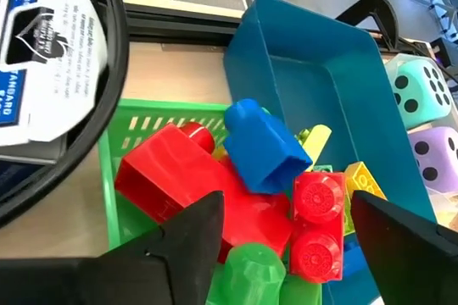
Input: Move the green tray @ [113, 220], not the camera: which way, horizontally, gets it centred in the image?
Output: Right
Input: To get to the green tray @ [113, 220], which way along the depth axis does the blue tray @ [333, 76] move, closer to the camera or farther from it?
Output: Closer
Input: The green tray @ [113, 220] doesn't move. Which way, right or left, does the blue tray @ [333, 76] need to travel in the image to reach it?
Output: Left
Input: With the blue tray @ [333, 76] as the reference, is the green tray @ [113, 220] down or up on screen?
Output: Down
